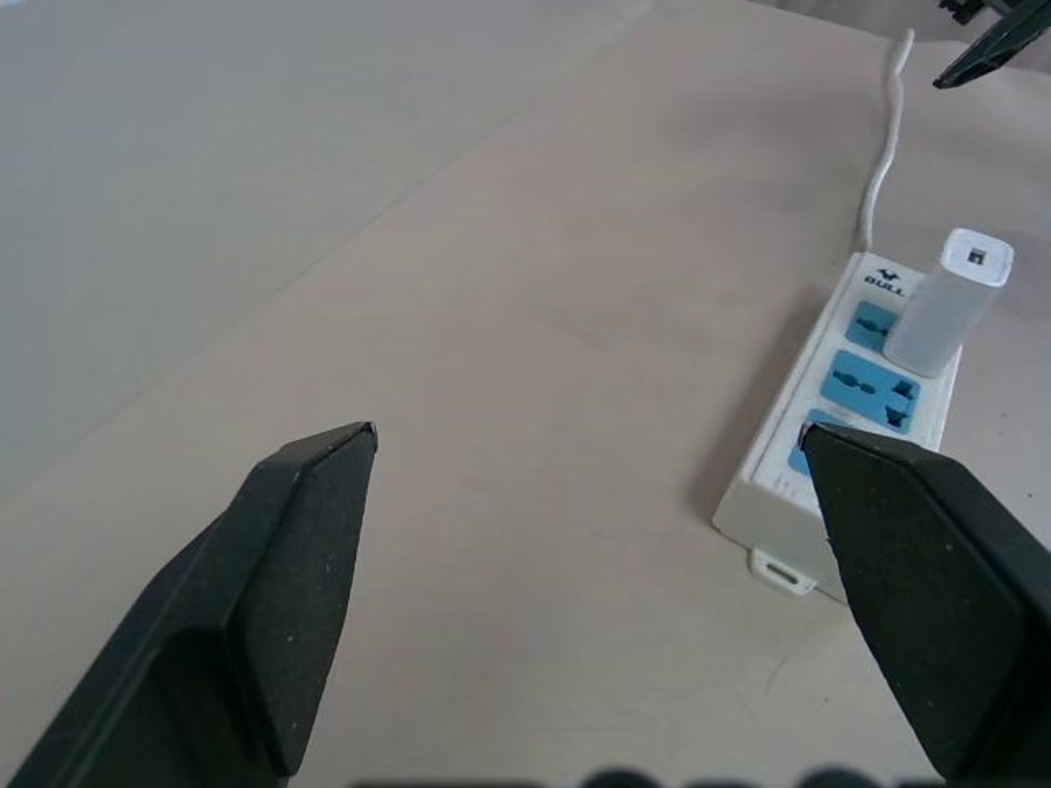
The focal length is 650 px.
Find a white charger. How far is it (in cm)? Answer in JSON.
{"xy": [958, 291], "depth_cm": 22.8}
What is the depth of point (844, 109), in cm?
51.5
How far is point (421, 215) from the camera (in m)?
0.352
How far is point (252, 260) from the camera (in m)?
0.313
